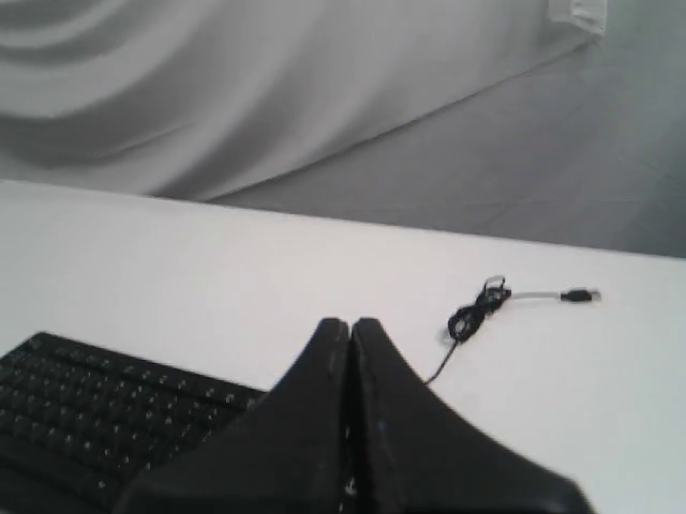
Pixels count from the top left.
The lateral offset of the keyboard at (93,417) from the gripper fingertips is 189 mm left.
Aiming the end effector at the keyboard at (93,417) requires, in the camera image, a move down.
To be level with the keyboard at (93,417), the gripper must still advance 234 mm.
